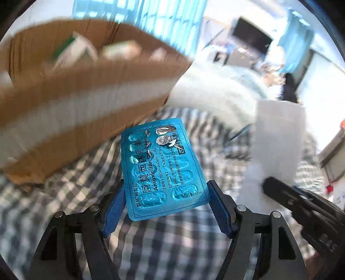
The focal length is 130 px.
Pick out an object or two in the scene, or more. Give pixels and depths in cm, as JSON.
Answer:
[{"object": "blue amoxicillin blister pack", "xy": [161, 166], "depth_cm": 11.8}, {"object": "cardboard box", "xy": [86, 103], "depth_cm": 7.9}]

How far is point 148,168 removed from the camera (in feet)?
0.386

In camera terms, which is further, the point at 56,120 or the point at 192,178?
the point at 192,178

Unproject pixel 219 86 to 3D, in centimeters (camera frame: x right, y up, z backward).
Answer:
(19.4, 22.4, -42.6)

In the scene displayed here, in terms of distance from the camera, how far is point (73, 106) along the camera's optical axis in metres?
0.069

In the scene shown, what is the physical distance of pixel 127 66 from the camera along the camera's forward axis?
8.3cm

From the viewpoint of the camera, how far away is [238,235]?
51 mm

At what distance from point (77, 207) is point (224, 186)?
0.199 m

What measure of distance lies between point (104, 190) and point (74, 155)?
49 millimetres

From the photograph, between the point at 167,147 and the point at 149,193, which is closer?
the point at 149,193

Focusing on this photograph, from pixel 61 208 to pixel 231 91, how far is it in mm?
548

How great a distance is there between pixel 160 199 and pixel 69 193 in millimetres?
84

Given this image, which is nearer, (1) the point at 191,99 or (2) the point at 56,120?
(2) the point at 56,120

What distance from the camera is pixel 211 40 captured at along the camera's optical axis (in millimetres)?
1512

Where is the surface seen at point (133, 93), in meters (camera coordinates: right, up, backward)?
(-0.034, 0.055, -0.122)

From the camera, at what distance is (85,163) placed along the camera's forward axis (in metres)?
0.147

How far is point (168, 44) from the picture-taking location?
21.1 cm

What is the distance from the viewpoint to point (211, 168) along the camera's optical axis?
218 millimetres
